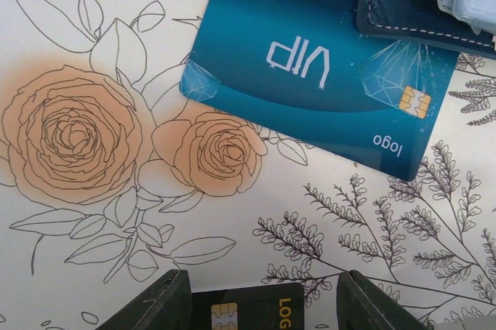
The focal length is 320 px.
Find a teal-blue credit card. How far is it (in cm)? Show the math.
Pixel: (342, 89)
Edges: (202, 22), (437, 112)
Size in the image = √((437 − 202)² + (112 − 22)²) = 252 px
Actual size ≈ 8.5 cm
Distance from the camera = focal length × actual size / size in the image = 320 × 8.5 / 252 = 10.8 cm
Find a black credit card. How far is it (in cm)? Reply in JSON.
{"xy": [246, 318], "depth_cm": 10.4}
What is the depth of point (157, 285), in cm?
8.1
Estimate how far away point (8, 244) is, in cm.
8.8
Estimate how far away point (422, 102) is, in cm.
10.9
